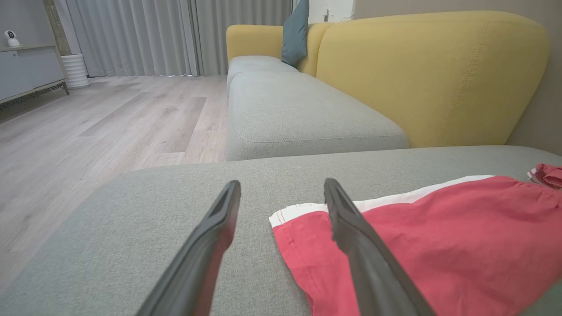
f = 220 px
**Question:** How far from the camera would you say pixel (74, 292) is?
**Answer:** 19.4 centimeters

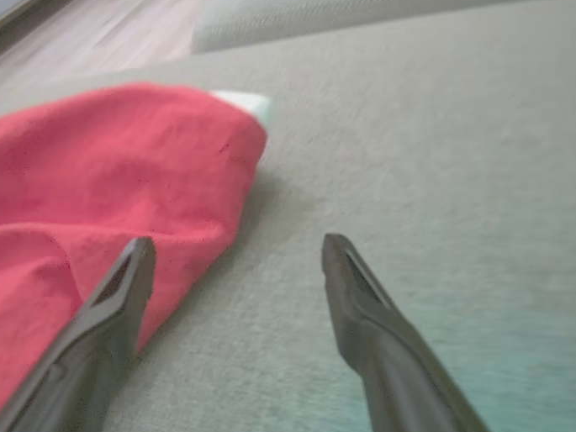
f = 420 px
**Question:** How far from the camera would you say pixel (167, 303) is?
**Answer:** 15.1 centimeters

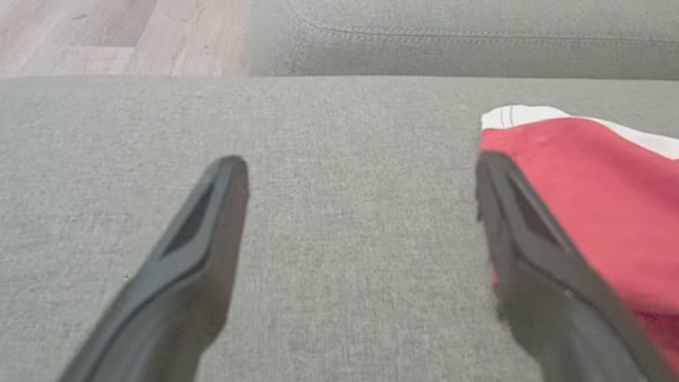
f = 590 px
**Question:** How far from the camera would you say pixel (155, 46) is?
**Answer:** 119.2 centimeters

